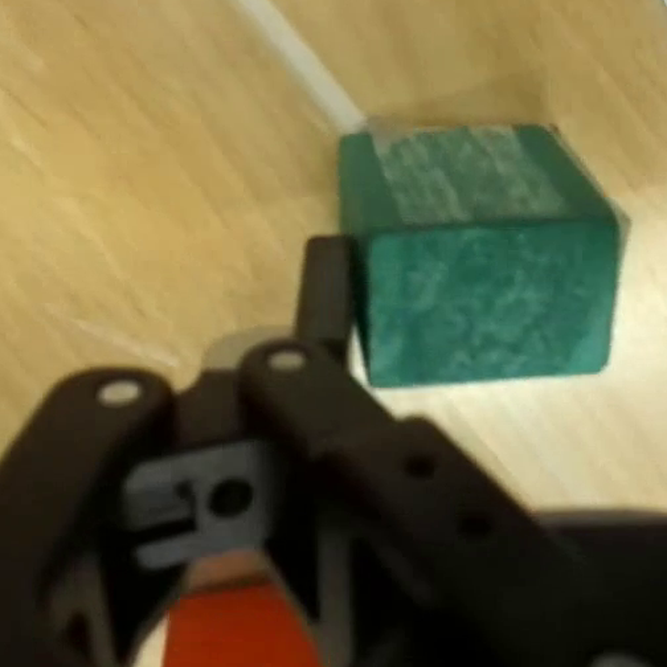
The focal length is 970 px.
The width across the green block at (485, 305) works out to 4.0 centimetres.
From the viewpoint of this photo, the green block at (485, 305) is 14.7 centimetres away.
